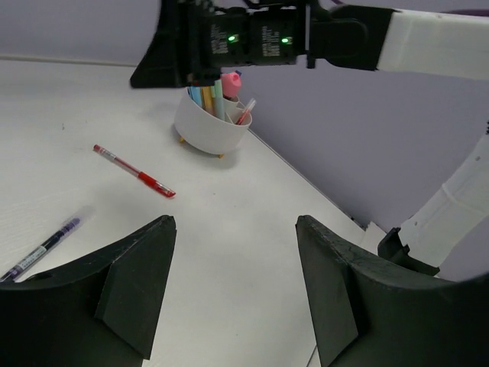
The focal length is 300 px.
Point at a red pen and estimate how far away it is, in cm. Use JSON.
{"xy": [147, 179], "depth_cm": 47.9}
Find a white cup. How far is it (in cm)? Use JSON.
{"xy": [212, 135], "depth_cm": 58.5}
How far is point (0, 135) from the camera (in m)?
0.403
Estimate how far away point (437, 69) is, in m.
0.306
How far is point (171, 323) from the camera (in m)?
0.335
